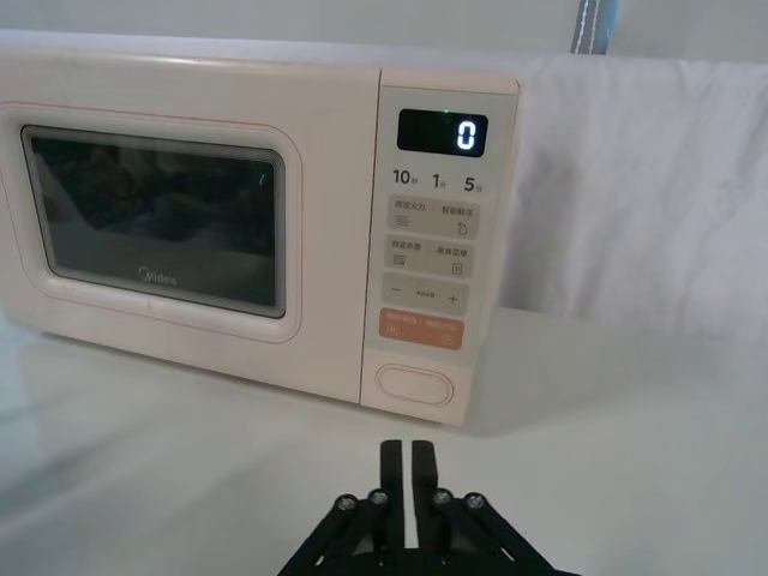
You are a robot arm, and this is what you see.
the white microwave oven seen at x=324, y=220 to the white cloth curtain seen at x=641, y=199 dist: 461 millimetres
